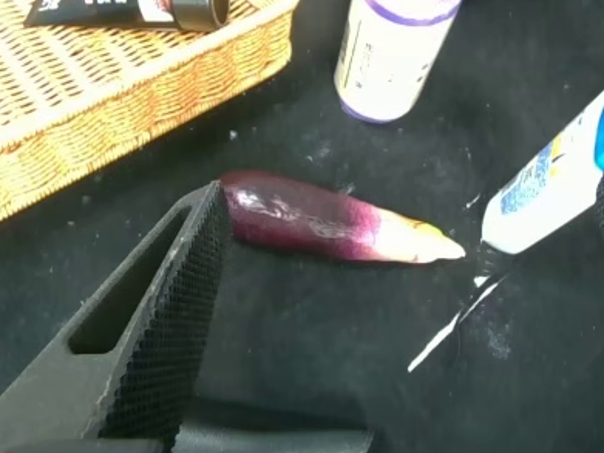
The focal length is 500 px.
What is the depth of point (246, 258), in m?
0.320
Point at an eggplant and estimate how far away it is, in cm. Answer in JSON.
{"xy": [291, 217], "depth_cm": 30.1}
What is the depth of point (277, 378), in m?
0.295
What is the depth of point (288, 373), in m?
0.297
